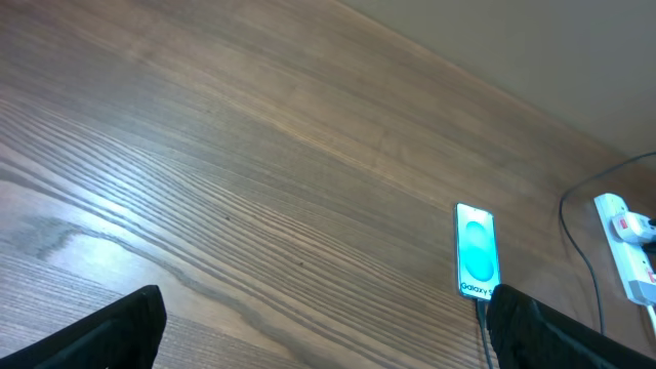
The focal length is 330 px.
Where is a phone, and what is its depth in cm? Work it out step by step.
Position in the image: (479, 272)
Edges: (475, 208), (479, 298)
Apparent size = √((479 − 475)² + (298 − 208)²) = 90 px
Actual size ≈ 13.8 cm
Distance = focal length × actual size / apparent size = 330 × 13.8 / 90 = 50.6 cm
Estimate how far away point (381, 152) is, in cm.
53.0
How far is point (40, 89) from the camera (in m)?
0.40
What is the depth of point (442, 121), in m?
0.61
